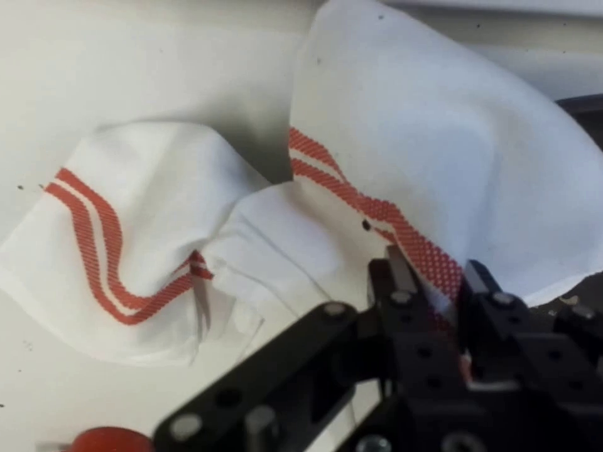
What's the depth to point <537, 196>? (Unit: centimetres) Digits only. 14.6
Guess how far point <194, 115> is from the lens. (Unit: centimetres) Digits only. 25.0
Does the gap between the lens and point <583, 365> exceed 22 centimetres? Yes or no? no
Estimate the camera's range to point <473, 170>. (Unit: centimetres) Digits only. 14.4
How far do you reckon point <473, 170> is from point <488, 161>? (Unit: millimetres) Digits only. 6
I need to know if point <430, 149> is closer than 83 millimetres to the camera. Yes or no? no
